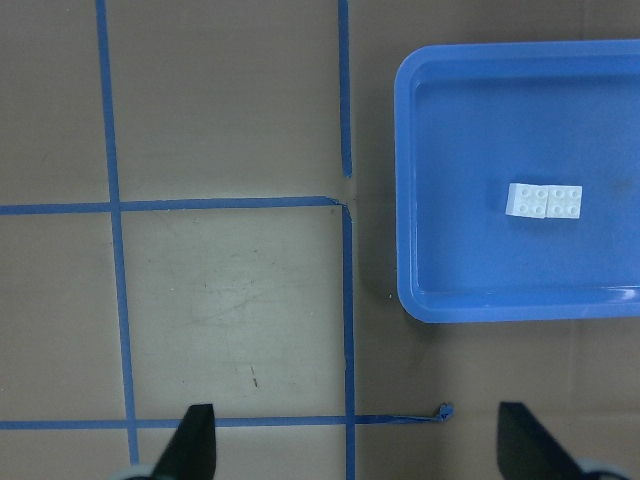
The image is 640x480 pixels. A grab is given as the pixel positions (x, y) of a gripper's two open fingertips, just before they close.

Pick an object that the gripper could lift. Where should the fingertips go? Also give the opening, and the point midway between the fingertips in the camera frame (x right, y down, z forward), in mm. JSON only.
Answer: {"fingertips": [[538, 227], [543, 175]], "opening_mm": 53, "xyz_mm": [222, -39, 474]}

